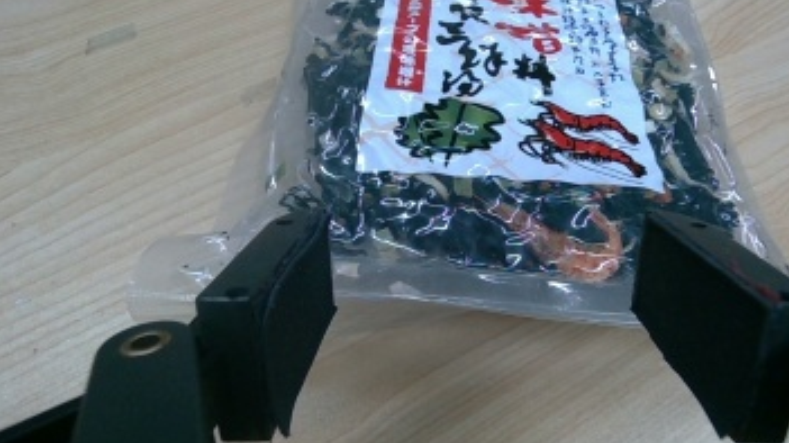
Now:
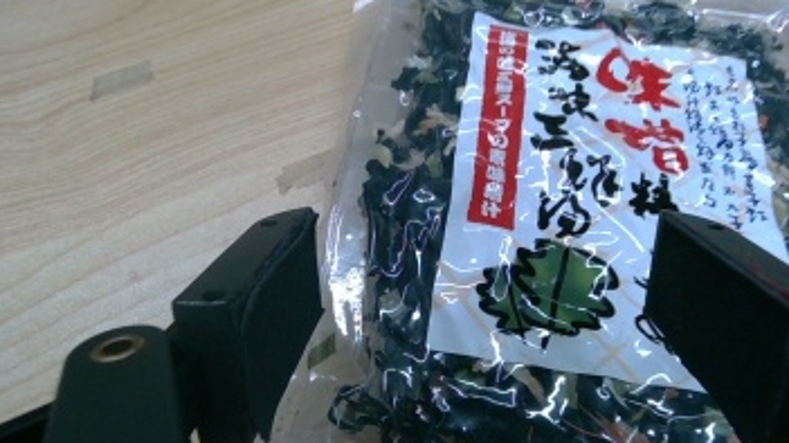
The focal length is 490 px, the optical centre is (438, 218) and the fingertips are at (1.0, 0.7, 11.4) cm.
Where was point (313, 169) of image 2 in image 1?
[269, 88]
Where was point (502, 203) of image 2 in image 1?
[413, 77]
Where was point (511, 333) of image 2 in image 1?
[421, 156]
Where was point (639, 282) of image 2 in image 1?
[521, 121]
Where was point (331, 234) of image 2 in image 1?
[281, 103]
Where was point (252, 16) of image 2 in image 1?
out of view
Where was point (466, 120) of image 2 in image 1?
[384, 27]
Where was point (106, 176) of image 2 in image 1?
[102, 104]
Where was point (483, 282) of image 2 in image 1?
[398, 125]
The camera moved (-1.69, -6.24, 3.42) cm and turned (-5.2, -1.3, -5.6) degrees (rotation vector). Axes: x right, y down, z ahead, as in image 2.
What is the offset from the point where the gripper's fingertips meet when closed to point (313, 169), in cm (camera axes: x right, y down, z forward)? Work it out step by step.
Match in image 1: (269, 88)
Lens distortion: small
With the camera's turn undone = (269, 88) rotated by (5.2, 1.3, 5.6) degrees = (292, 24)
Disparity in y = 24 - 169 = -145 px
Pixels from centre = 24 - 218 = -194 px
Depth = (focal length * move down - pixels from centre * move ahead) / disparity = (490 * (-6.24) - (-194) * 3.42) / (-145) = (-3057.6 - (-663.48)) / (-145) = -2394.12 / (-145) = 16.5 cm
Right of the camera = (x - centre x) * depth / focal length = (313 - 438) * 16.5 / 490 = -4.2 cm
Down from the camera = (y - centre y) * depth / focal length = (169 - 218) * 16.5 / 490 = -1.6 cm
Offset = (right, down, depth) - fingertips = (-4.2, -1.6, 16.5) - (1.0, 0.7, 11.4) = (-5.2, -2.3, 5.1) cm
If I closed now, would that point be between the fingertips? no
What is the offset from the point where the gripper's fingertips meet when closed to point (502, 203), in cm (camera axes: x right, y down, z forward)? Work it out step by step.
Match in image 1: (413, 77)
Lens distortion: small
With the camera's turn undone = (413, 77) rotated by (5.2, 1.3, 5.6) degrees = (440, 26)
Disparity in y = 26 - 203 = -177 px
Pixels from centre = 26 - 218 = -192 px
Depth = (focal length * move down - pixels from centre * move ahead) / disparity = (490 * (-6.24) - (-192) * 3.42) / (-177) = (-3057.6 - (-656.64)) / (-177) = -2400.96 / (-177) = 13.6 cm
Right of the camera = (x - centre x) * depth / focal length = (502 - 438) * 13.6 / 490 = 1.8 cm
Down from the camera = (y - centre y) * depth / focal length = (203 - 218) * 13.6 / 490 = -0.4 cm
Offset = (right, down, depth) - fingertips = (1.8, -0.4, 13.6) - (1.0, 0.7, 11.4) = (0.8, -1.1, 2.2) cm
If I closed now, would that point be between the fingertips? no
